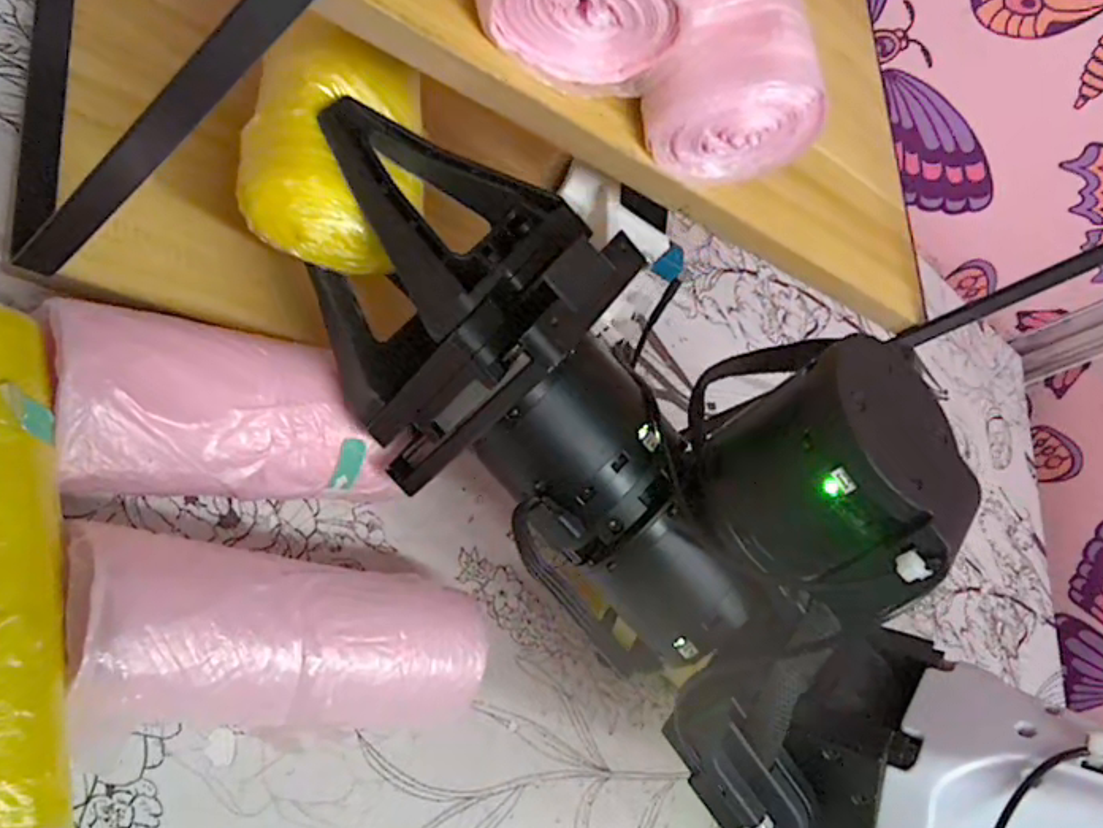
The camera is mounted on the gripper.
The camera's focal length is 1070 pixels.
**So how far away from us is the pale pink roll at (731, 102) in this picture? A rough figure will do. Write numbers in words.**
thirty centimetres

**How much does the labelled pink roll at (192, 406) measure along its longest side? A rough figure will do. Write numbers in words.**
nine centimetres

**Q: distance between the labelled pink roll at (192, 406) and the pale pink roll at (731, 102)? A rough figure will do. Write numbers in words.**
nineteen centimetres

